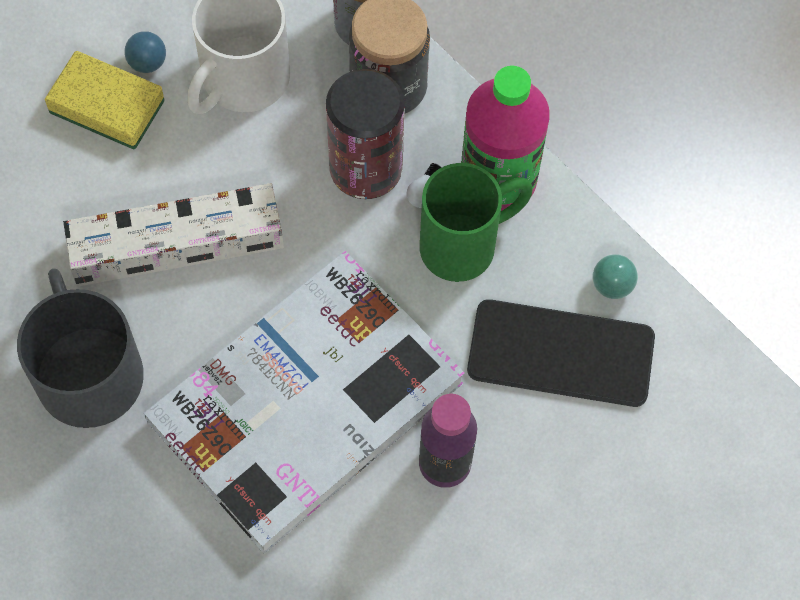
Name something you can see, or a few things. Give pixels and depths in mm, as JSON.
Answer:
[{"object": "mug", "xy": [464, 209], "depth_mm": 1480}, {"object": "ball", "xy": [615, 276], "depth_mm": 1433}]

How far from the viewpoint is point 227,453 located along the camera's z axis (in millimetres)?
1379

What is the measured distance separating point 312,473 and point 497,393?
17.6cm

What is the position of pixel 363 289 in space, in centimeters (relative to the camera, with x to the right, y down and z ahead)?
(-3.1, -0.9, 143.8)

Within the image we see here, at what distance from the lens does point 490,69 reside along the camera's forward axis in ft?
8.503

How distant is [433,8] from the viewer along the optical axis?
263.4cm

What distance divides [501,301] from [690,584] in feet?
0.946

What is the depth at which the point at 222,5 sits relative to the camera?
1.504 meters

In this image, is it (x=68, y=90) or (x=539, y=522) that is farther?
(x=68, y=90)

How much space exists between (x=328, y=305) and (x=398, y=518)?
191 millimetres

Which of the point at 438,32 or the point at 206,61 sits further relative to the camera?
the point at 438,32

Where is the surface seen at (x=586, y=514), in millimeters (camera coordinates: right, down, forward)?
(155, 178, 1389)

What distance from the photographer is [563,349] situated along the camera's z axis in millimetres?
1438

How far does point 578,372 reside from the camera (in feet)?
4.690

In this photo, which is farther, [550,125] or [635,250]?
[550,125]

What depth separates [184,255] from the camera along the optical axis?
1451mm

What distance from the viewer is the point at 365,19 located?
4.764ft

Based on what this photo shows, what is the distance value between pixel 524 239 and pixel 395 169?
0.131 meters
